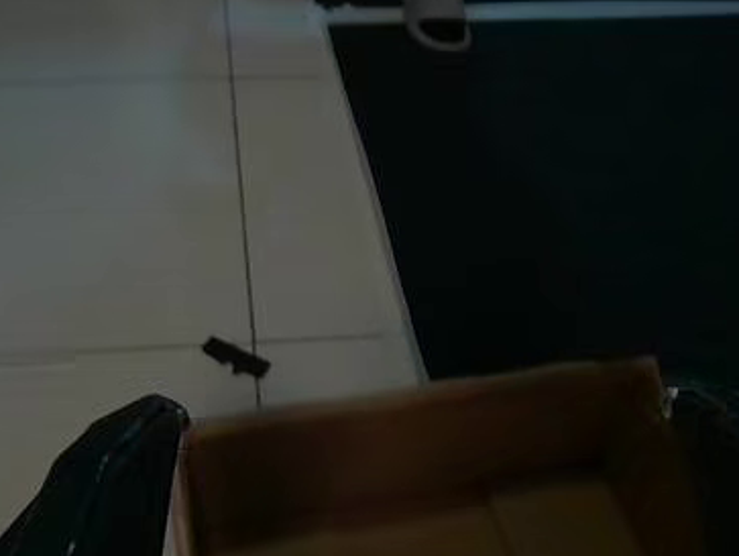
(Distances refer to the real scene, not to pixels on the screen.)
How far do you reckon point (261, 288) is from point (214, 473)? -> As the crow flies, point (261, 288) to point (214, 473) is 34.1 centimeters.
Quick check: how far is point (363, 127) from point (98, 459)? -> The segment joining point (363, 127) and point (98, 459) has a length of 118.5 centimeters.
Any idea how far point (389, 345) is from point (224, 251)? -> From point (389, 345) to point (224, 251) it is 24.5 centimeters.
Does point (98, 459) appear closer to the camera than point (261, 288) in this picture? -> yes
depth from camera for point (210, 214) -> Point (210, 214) lies at roughly 108.7 centimeters from the camera.
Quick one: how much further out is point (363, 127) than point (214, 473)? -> The depth gap between point (214, 473) and the farther point (363, 127) is 53.3 centimeters.
